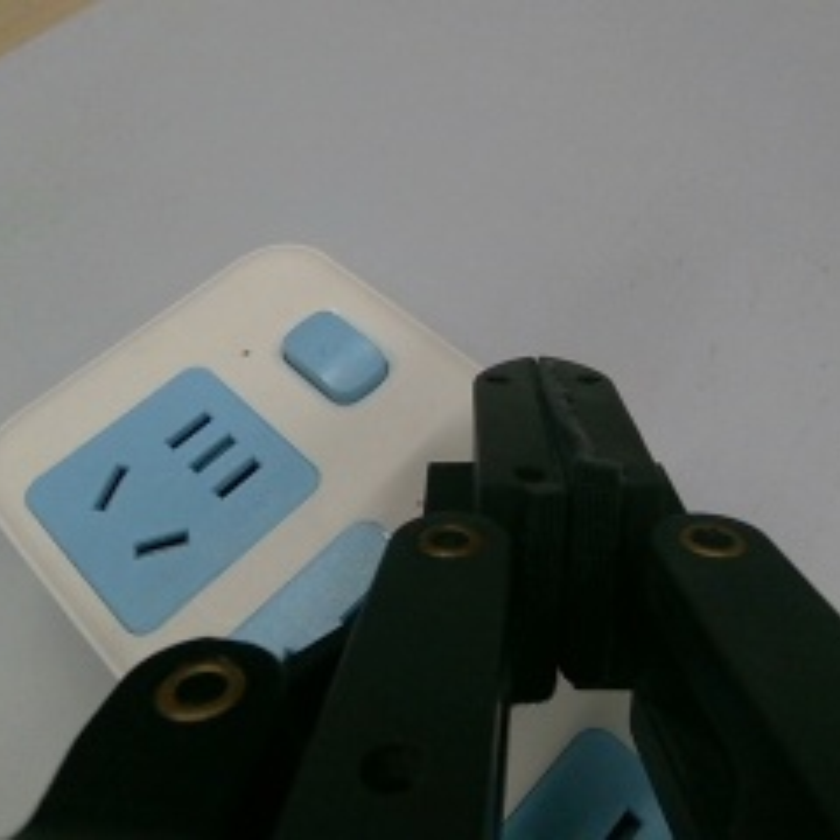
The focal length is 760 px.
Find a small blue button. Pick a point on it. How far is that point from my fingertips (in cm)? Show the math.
Where the fingertips would meet: at (551, 434), depth ≈ 11.2 cm
Small blue button: at (334, 355), depth ≈ 12.5 cm
Ahead = object depth - fingertip depth = 12.5 - 11.2 = 1.3 cm
Right of the fingertips ≈ -3.4 cm
Down from the fingertips ≈ -1.3 cm
Straight-line distance = sqrt(ahead^2 + right^2 + down^2) = sqrt(1.3^2 + (-3.4)^2 + (-1.3)^2) = 3.9 cm
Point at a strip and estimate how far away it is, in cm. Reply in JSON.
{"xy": [176, 453], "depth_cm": 11.8}
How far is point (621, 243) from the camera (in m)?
0.174
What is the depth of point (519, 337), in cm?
16.0
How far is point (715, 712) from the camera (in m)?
0.061
